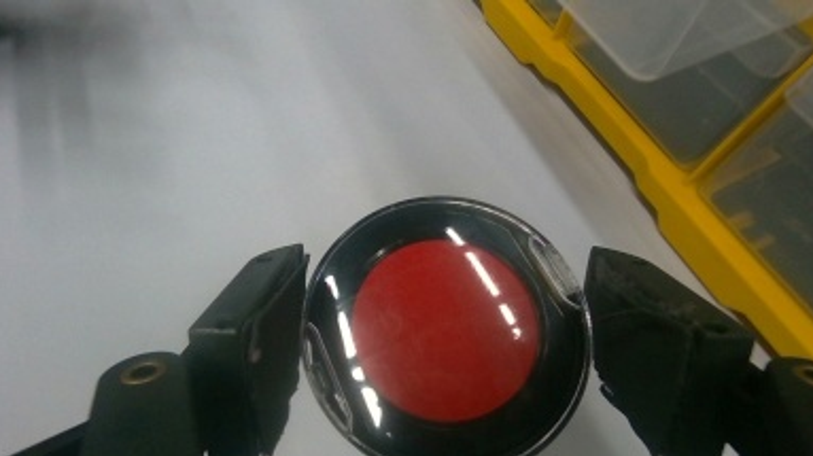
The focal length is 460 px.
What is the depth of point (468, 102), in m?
0.29
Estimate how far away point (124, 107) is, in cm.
27.6
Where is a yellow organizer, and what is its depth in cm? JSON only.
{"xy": [748, 289], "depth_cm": 21.4}
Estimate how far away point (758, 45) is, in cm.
18.0
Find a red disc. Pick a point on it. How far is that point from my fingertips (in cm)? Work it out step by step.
Where the fingertips would meet: at (434, 289), depth ≈ 11.2 cm
Red disc: at (444, 312), depth ≈ 8.2 cm
Forward = object depth − fingertip depth = 8.2 − 11.2 = -3.0 cm
Right of the fingertips ≈ -0.1 cm
Down from the fingertips ≈ 0.2 cm
Straight-line distance = √(forward² + right² + down²) = √((-3.0)² + (-0.1)² + 0.2²) = 3.0 cm
